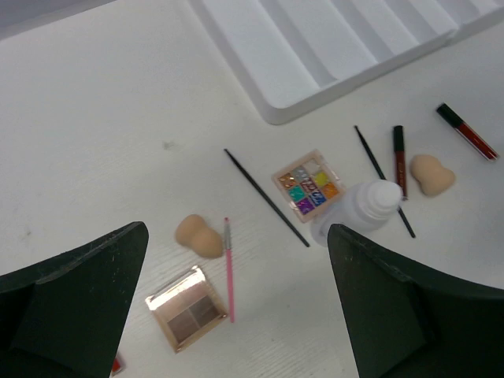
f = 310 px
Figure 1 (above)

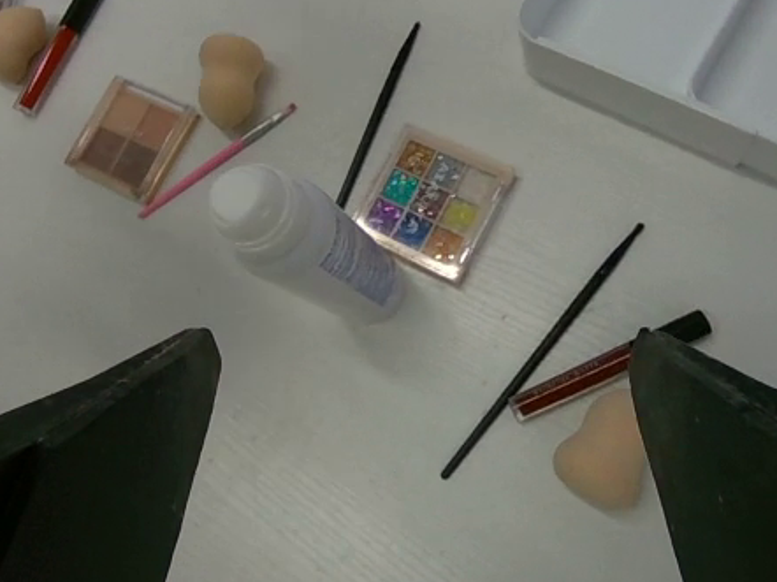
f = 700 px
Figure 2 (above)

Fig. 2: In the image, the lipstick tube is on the left.
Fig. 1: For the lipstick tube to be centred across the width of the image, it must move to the left.
